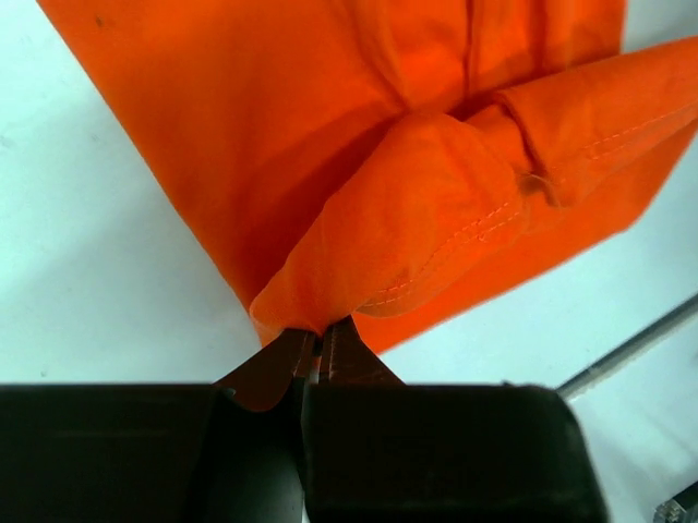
deeper object, point 666,193 vs point 179,179 = Point 666,193
point 542,280 z distance from camera = 29.1 centimetres
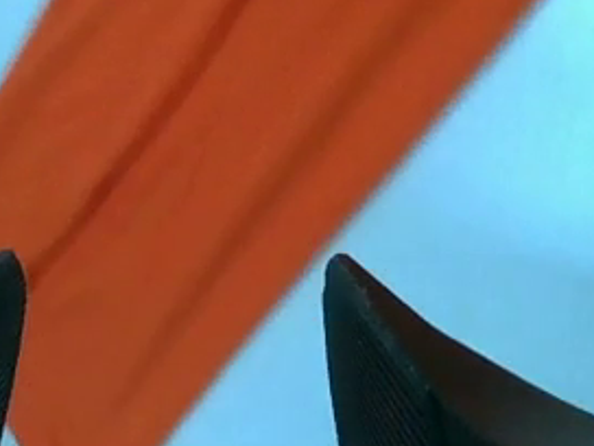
deeper object, point 433,353 vs point 164,259 = Point 164,259
point 188,114 z distance from camera = 39.9 centimetres
